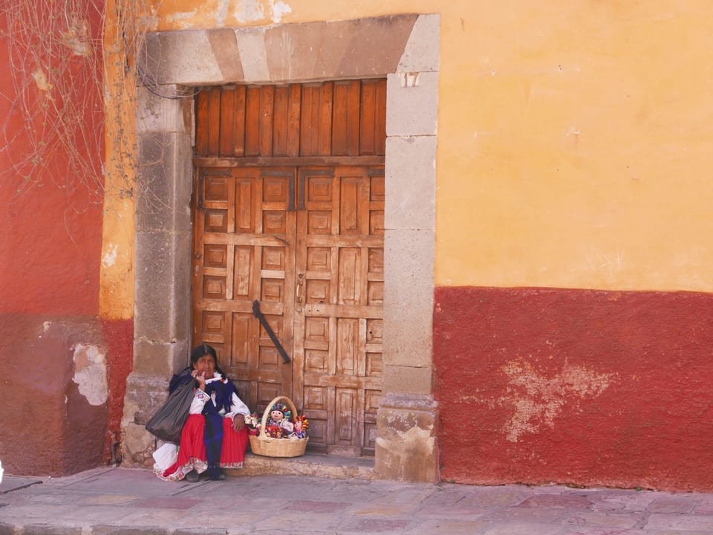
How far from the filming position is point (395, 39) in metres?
6.07

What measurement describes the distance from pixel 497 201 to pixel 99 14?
10.7 feet

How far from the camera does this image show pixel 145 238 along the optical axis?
6.71m

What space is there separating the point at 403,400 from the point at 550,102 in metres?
2.16

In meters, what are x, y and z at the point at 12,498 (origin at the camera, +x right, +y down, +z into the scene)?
(-2.26, 1.53, 5.96)

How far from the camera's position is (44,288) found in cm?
673

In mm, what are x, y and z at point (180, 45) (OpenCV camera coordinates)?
(-1285, -1615, 6586)

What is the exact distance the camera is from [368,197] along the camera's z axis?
643cm

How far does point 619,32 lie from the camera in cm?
561

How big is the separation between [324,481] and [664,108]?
10.7 ft

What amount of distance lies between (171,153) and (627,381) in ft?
11.7

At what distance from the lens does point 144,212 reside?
671 centimetres

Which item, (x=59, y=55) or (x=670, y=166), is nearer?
(x=670, y=166)

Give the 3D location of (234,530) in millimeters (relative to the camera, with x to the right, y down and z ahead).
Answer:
(-677, 1455, 5012)

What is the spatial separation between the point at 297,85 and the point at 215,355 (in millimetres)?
2070

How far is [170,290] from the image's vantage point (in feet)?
21.8

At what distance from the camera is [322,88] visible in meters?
6.53

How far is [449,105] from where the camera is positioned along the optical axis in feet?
19.6

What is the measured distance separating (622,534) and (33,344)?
4.35 meters

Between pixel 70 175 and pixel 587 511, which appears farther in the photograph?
pixel 70 175
